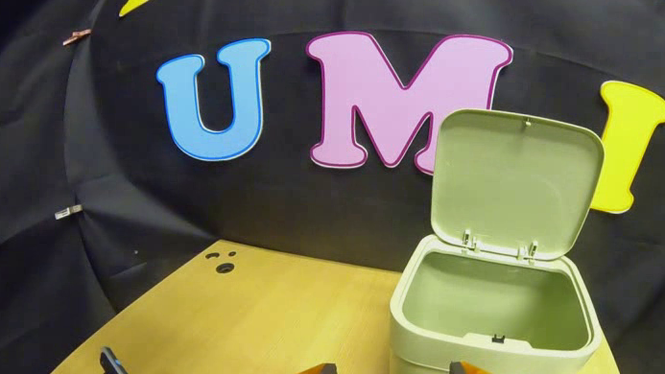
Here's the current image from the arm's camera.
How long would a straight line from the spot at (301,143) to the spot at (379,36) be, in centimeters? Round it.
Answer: That's roughly 27cm.
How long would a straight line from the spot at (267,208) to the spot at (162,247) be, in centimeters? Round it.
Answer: That's roughly 46cm.
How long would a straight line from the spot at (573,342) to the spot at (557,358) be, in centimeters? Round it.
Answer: That's roughly 8cm.
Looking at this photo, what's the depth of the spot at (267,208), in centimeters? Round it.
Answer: Looks like 75cm.
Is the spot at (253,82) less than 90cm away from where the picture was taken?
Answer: Yes
